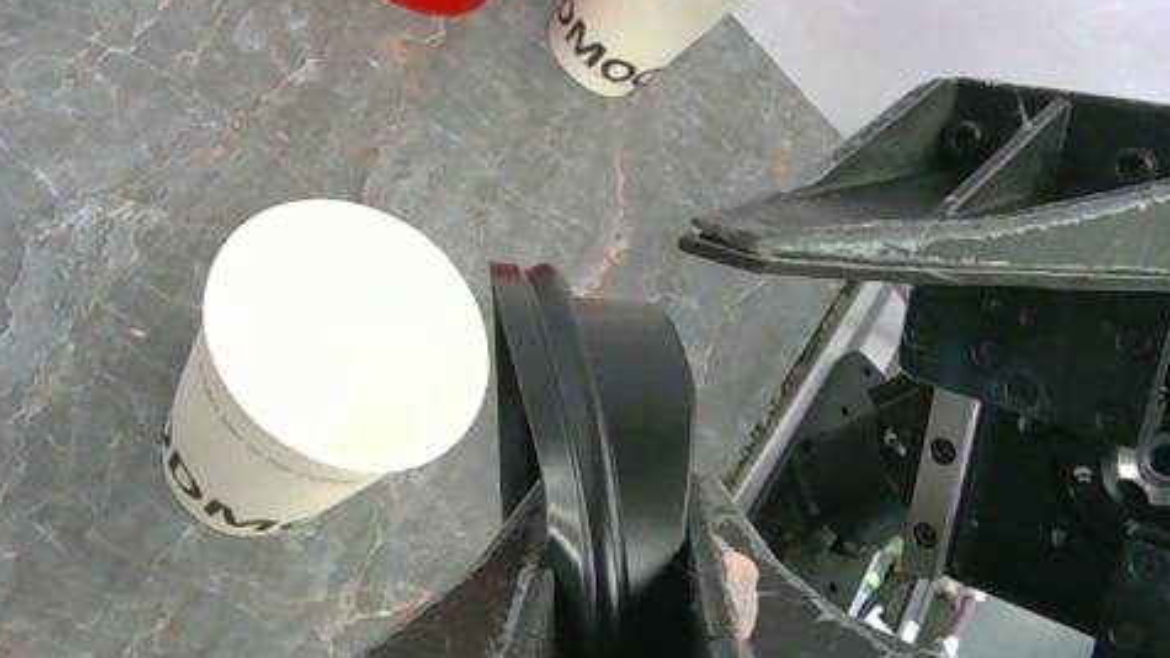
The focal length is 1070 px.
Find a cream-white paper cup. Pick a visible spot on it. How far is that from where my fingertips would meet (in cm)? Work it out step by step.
Where the fingertips would meet: pixel (626, 501), depth ≈ 14.9 cm
Cream-white paper cup: pixel (336, 375), depth ≈ 30.7 cm
Ahead = object depth − fingertip depth = 30.7 − 14.9 = 15.8 cm
Right of the fingertips ≈ -8.6 cm
Down from the fingertips ≈ -1.6 cm
Distance = √(ahead² + right² + down²) = √(15.8² + (-8.6)² + (-1.6)²) = 18.1 cm
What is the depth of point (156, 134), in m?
0.431
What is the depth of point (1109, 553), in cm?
21.5
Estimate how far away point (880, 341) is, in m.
0.657
